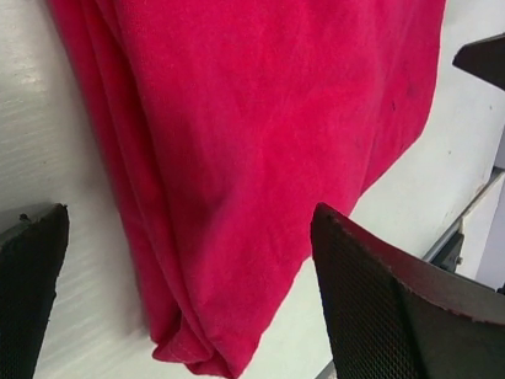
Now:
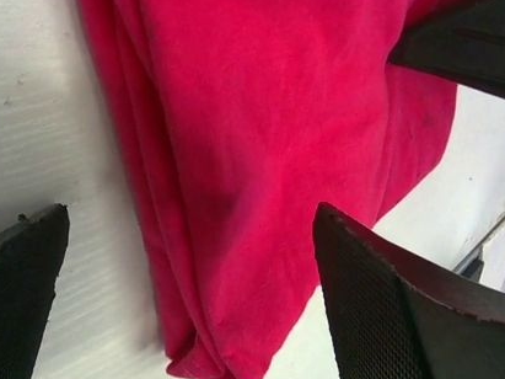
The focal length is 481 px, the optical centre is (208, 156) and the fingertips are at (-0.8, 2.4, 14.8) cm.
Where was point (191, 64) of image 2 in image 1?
[161, 28]
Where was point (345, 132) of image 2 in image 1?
[329, 102]
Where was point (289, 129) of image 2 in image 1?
[269, 99]
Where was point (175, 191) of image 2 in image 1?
[152, 167]
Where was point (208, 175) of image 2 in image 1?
[186, 148]
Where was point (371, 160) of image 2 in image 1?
[355, 131]
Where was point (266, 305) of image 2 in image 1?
[252, 283]
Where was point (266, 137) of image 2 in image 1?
[244, 107]
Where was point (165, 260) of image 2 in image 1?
[145, 240]
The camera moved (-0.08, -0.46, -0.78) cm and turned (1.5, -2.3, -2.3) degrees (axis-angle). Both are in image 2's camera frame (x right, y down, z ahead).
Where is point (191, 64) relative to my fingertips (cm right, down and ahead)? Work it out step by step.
Match in image 1: (161, 28)
Lens distortion: small
With the camera's turn undone = (161, 28) rotated by (-1.5, 2.3, 2.3) degrees = (186, 40)
Shift in y = 40 - 64 = -24 px
Pixels from centre = 40 - 156 = -116 px
Depth = (focal length * move down - pixels from centre * move ahead) / shift = (481 * (-0.46) - (-116) * (-0.78)) / (-24) = (-221.26 - 90.48) / (-24) = -311.74 / (-24) = 13.0 cm
Right of the camera = (x - centre x) * depth / focal length = (191 - 208) * 13.0 / 481 = -0.5 cm
Down from the camera = (y - centre y) * depth / focal length = (64 - 156) * 13.0 / 481 = -2.5 cm
From the fingertips = (right, down, depth) - fingertips = (-0.5, -2.5, 13.0) - (-0.8, 2.4, 14.8) = (0.3, -4.9, -1.8) cm
Would closing now pinch that exact spot? no
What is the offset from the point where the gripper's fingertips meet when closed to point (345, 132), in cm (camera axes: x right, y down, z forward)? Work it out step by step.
Match in image 1: (329, 102)
Lens distortion: small
With the camera's turn undone = (329, 102) rotated by (-1.5, 2.3, 2.3) degrees = (351, 120)
Shift in y = 120 - 132 = -12 px
Pixels from centre = 120 - 156 = -36 px
Depth = (focal length * move down - pixels from centre * move ahead) / shift = (481 * (-0.46) - (-36) * (-0.78)) / (-12) = (-221.26 - 28.08) / (-12) = -249.34 / (-12) = 20.8 cm
Right of the camera = (x - centre x) * depth / focal length = (345 - 208) * 20.8 / 481 = 5.9 cm
Down from the camera = (y - centre y) * depth / focal length = (132 - 156) * 20.8 / 481 = -1.0 cm
From the fingertips = (right, down, depth) - fingertips = (5.9, -1.0, 20.8) - (-0.8, 2.4, 14.8) = (6.7, -3.4, 6.0) cm
Would closing now pinch that exact spot? no
